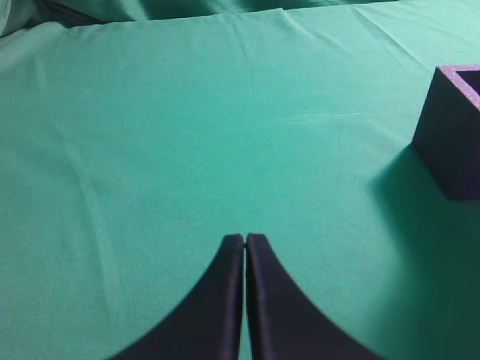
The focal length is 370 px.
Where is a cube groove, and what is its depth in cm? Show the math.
Pixel: (450, 143)
Endpoints: (445, 66), (445, 196)
Apparent span = 196 - 66 = 130 px
True span ≈ 10.5 cm
Distance = focal length * true span / apparent span = 370 * 10.5 / 130 = 29.9 cm
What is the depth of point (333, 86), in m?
0.439
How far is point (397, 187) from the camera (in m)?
0.309
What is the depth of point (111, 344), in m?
0.227
